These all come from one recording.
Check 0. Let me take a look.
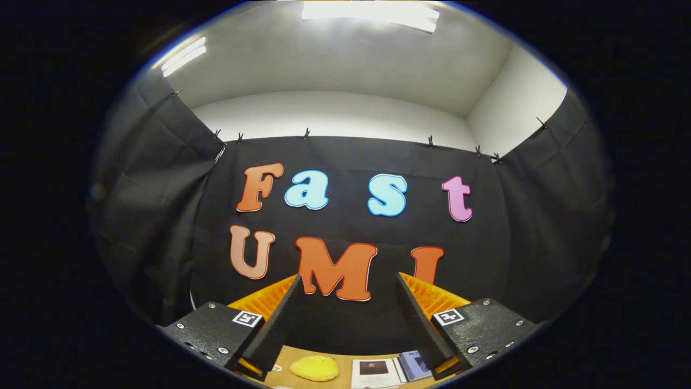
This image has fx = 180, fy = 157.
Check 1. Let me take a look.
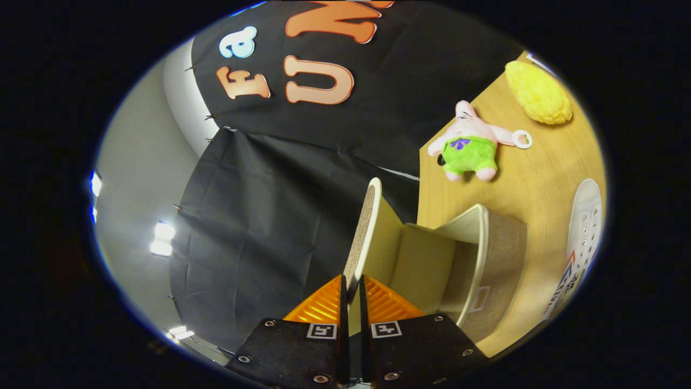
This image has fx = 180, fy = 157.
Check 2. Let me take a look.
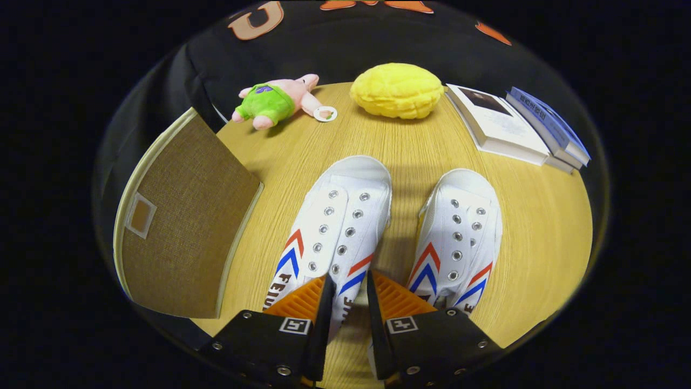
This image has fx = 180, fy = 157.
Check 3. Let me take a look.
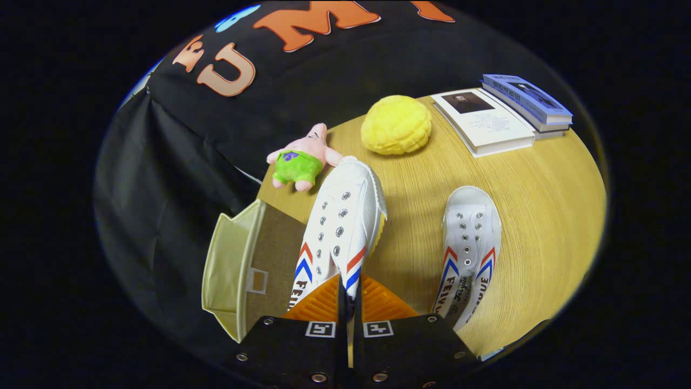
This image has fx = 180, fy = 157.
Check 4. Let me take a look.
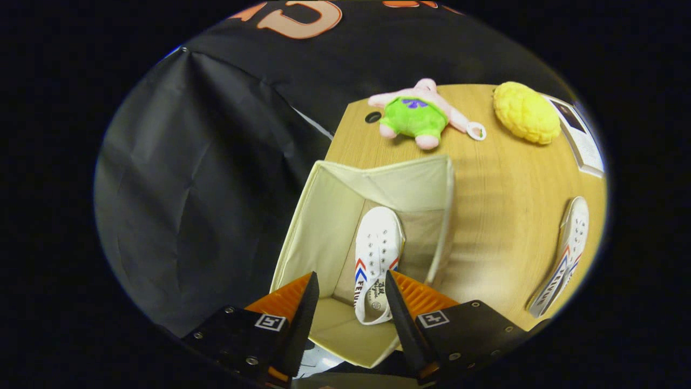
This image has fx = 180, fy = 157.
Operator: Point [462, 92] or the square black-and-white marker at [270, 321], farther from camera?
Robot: point [462, 92]
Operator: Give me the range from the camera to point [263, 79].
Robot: 580 millimeters
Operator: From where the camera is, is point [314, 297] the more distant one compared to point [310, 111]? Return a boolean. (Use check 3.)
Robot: false
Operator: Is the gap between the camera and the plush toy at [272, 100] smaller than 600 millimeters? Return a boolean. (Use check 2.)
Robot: true
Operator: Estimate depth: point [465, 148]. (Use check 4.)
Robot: 234 millimeters
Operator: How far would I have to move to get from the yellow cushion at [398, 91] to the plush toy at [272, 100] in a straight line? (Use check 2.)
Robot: 204 millimeters
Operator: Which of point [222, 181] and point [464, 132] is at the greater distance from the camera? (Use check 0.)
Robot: point [464, 132]
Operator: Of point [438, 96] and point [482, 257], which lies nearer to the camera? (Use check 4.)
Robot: point [482, 257]
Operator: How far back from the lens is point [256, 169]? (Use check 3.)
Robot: 924 millimeters
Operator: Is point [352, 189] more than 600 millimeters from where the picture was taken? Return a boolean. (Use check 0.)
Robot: true
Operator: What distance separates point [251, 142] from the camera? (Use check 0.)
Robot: 1219 millimeters
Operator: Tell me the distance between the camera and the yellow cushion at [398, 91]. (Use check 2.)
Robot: 177 millimeters
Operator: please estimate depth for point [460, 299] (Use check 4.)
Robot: 180 millimeters
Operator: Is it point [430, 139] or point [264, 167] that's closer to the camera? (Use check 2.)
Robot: point [430, 139]
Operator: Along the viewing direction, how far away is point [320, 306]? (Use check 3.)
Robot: 88 millimeters
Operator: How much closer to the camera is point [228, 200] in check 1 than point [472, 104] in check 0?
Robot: 1200 millimeters
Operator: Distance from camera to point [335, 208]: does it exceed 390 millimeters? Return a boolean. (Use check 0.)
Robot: true
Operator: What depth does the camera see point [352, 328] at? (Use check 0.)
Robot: 633 millimeters
